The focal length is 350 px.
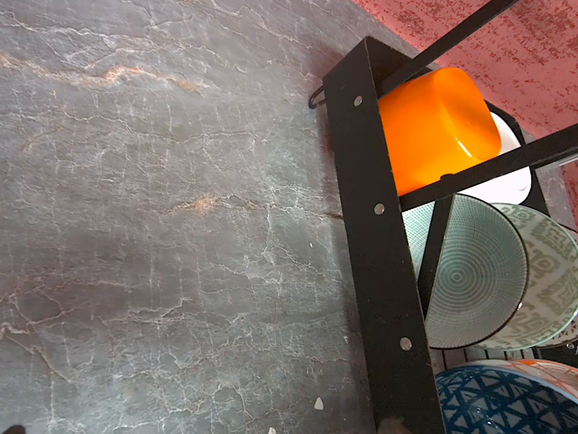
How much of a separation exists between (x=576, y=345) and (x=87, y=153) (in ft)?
1.651

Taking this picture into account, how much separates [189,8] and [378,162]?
0.694 feet

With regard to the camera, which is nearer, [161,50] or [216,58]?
[161,50]

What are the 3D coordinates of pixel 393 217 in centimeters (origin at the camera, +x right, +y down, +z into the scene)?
(7.3, 0.2, 28.7)

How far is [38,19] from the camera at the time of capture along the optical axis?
0.724 ft

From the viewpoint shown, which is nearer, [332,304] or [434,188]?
[434,188]

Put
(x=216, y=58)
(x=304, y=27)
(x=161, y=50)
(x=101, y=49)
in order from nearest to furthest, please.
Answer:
(x=101, y=49) < (x=161, y=50) < (x=216, y=58) < (x=304, y=27)

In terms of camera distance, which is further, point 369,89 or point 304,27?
point 304,27

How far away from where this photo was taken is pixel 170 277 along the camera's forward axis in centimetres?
22.5

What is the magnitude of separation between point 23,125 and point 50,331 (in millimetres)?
123

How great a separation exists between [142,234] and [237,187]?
0.308 feet

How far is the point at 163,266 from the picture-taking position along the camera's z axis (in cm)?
22.5

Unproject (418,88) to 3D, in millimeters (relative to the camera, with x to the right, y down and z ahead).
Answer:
(98, -95, 325)

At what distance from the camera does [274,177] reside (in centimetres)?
32.0

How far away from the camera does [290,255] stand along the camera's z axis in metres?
0.303

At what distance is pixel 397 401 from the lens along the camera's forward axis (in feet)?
0.852

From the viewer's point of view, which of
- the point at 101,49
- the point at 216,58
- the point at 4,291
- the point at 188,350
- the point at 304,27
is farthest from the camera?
the point at 304,27

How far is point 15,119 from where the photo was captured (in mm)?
190

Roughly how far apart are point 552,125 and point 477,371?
671 millimetres

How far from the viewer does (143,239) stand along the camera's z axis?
22.1cm

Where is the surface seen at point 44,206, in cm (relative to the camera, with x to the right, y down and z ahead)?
(-14.8, -0.7, 18.6)

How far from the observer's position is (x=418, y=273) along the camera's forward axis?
0.928ft

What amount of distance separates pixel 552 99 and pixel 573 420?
638 mm
